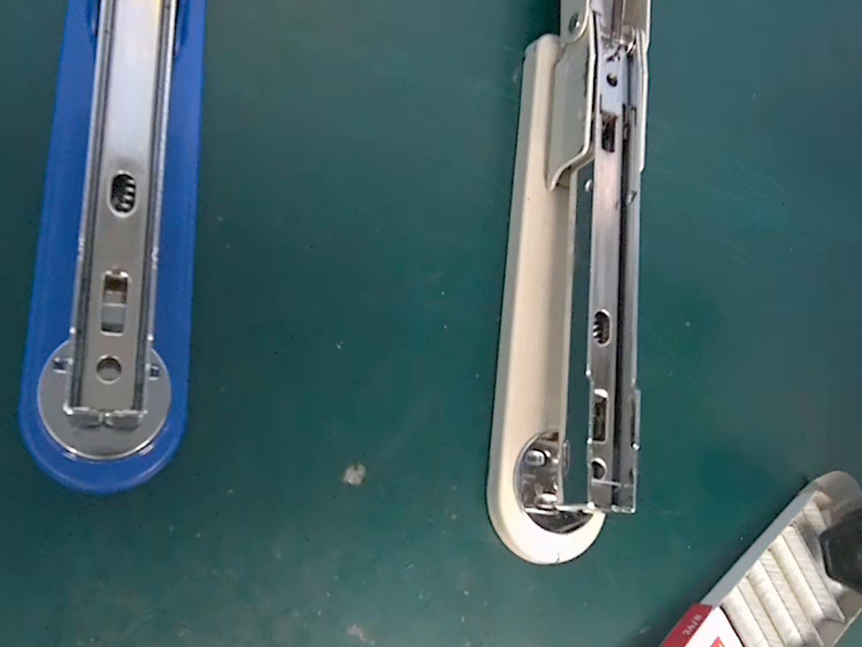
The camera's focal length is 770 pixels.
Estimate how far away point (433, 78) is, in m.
0.23
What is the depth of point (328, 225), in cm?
21.3
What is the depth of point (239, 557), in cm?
19.2
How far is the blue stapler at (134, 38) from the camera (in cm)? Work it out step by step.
Real span ≈ 3.3 cm
Edges: (65, 33), (202, 44)
Apparent span = √((202 − 65)² + (44 − 33)²) = 137 px
Depth = focal length × real span / apparent span = 770 × 3.3 / 137 = 18.5 cm
